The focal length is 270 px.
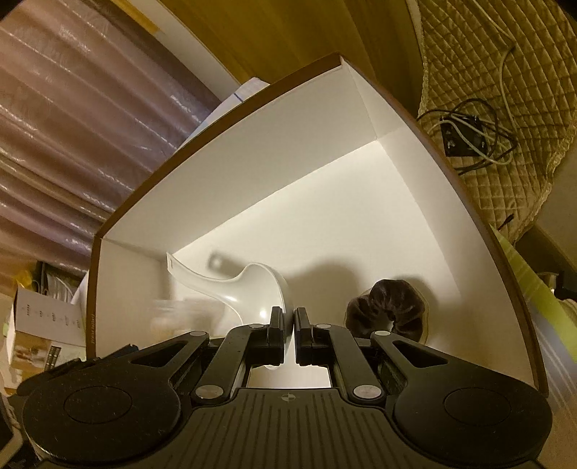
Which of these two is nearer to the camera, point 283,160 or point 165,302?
point 283,160

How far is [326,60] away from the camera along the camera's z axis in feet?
0.56

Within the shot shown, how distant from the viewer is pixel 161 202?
26.5 cm

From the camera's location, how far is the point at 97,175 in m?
1.10

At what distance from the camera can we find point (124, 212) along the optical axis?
0.858 ft

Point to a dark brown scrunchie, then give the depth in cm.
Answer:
[388,308], 17.1 cm

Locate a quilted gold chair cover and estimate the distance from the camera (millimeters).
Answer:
(479,90), 413 millimeters

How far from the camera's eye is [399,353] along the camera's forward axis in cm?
7.3

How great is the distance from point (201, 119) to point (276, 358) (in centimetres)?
142.1

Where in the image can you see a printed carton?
(43,324)

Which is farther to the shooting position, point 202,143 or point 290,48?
point 290,48

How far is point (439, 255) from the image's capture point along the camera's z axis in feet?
0.64

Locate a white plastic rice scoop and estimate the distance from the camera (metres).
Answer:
(249,294), 0.172 metres

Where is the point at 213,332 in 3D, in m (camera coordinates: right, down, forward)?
(-0.081, 0.091, 0.279)

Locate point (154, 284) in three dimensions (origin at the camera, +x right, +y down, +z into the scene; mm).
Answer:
(-185, 48, 340)

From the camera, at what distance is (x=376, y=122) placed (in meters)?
0.21

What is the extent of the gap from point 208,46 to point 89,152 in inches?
42.12

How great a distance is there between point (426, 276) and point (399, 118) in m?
0.12

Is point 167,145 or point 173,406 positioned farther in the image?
point 167,145

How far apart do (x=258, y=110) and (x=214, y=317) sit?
0.710 ft

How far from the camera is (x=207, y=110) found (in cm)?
121.4
